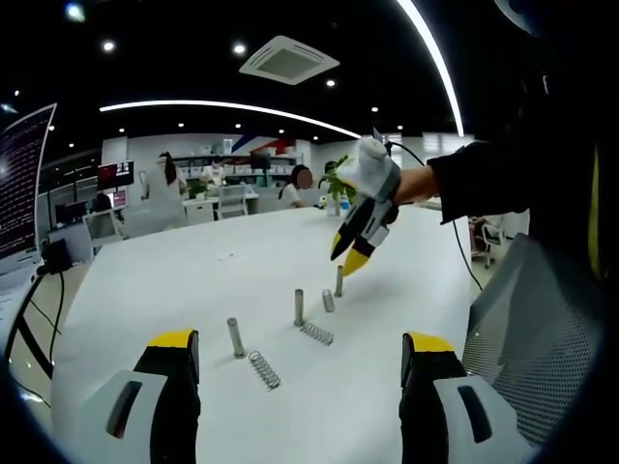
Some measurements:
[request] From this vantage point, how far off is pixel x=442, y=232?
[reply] 816 mm
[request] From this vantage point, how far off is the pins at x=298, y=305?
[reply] 273 mm
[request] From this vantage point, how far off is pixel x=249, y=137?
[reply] 5544 mm
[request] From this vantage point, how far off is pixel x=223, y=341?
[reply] 241 mm
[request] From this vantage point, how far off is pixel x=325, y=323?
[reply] 287 mm
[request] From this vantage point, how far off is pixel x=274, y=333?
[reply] 265 mm
